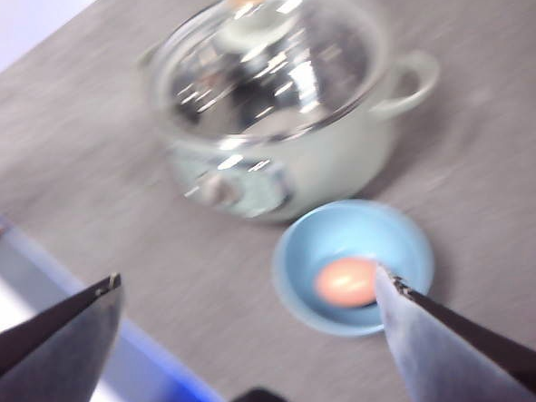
As seen in the frame, on which horizontal side of the plate at x=355, y=230 are the fingertips?

left

Is the steamer to the left of the tool center point of the end effector? (Y/N)

N

Tell me if the plate at x=355, y=230 is up or down from the steamer in this photo.

down

